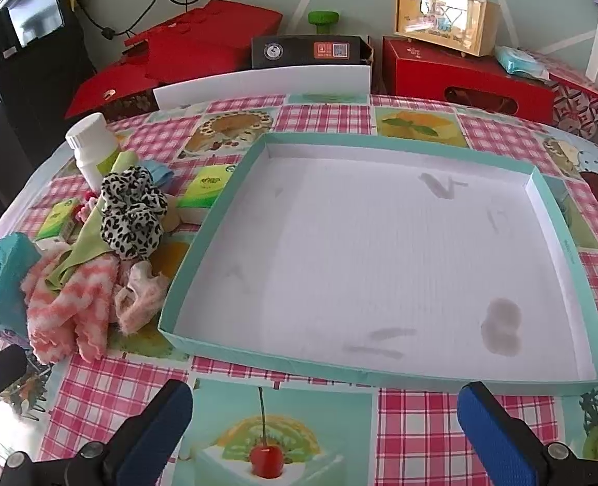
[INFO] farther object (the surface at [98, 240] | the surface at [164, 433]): The surface at [98, 240].
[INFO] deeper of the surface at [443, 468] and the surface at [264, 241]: The surface at [264, 241].
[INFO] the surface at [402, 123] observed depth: 0.365 m.
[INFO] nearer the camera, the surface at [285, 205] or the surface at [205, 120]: The surface at [285, 205].
